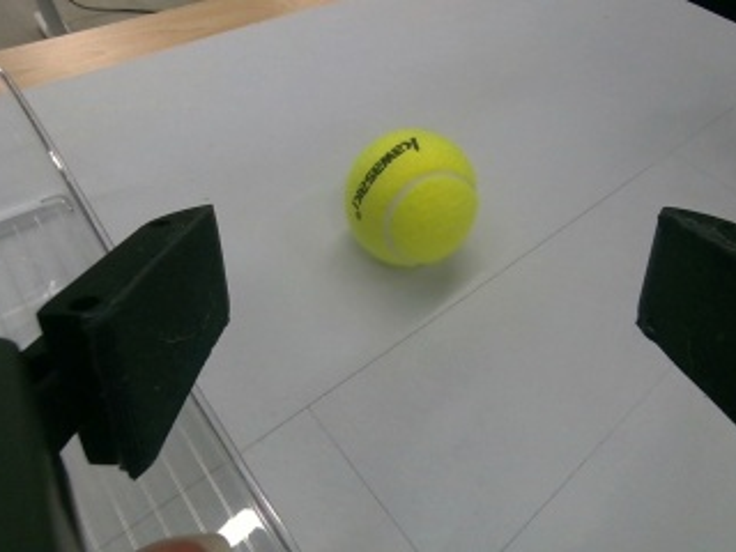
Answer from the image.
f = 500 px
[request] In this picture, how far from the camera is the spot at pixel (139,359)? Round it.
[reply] 0.07 meters
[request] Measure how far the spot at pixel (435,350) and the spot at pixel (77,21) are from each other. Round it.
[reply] 2.04 meters
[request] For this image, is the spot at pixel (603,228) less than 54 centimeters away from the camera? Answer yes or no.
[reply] Yes
